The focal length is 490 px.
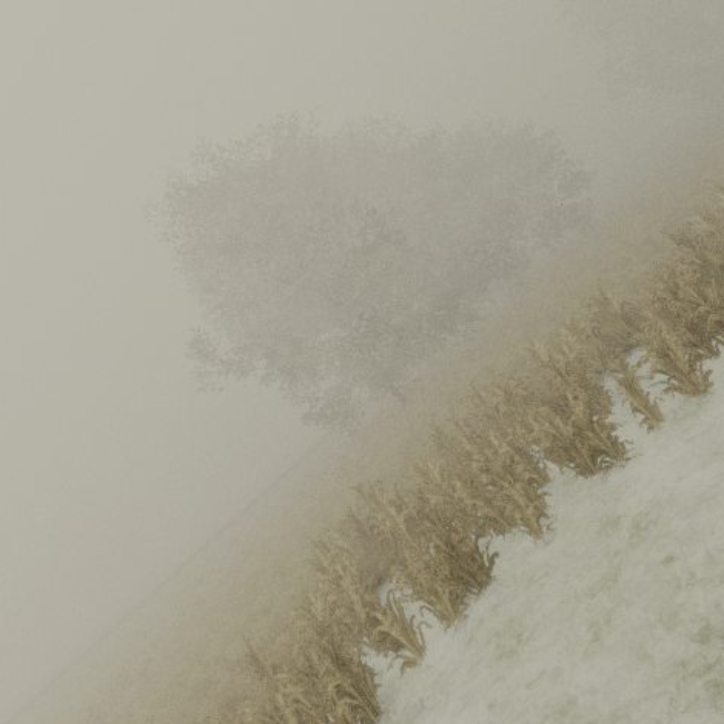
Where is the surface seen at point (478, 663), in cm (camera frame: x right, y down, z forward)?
(183, 469, 826)

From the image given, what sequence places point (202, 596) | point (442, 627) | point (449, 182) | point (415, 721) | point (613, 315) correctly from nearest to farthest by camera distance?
1. point (415, 721)
2. point (442, 627)
3. point (613, 315)
4. point (202, 596)
5. point (449, 182)

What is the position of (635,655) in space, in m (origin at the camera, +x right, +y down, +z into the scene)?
(3.37, 3.57, 6.48)

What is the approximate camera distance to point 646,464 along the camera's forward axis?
9.20 meters

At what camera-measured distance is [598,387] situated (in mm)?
11050

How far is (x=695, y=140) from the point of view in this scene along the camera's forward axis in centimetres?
3436

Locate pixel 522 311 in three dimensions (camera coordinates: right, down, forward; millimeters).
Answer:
(8694, -2841, 26686)

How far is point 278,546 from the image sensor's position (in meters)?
21.0

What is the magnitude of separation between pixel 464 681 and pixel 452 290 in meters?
24.7

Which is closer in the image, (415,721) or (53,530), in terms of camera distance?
(415,721)

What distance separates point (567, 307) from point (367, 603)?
14574 mm

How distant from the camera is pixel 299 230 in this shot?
25040 mm

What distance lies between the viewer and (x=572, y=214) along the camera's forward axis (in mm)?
32166

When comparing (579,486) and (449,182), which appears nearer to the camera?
(579,486)

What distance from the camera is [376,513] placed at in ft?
38.0

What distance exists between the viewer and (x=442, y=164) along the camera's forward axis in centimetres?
2956

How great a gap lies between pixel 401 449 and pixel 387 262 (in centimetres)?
854

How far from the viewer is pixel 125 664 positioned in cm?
2214

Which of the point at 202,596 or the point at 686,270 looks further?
the point at 202,596

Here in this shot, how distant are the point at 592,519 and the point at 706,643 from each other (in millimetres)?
3175

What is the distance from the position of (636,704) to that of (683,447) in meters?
4.49

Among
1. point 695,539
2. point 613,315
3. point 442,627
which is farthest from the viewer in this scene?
point 613,315
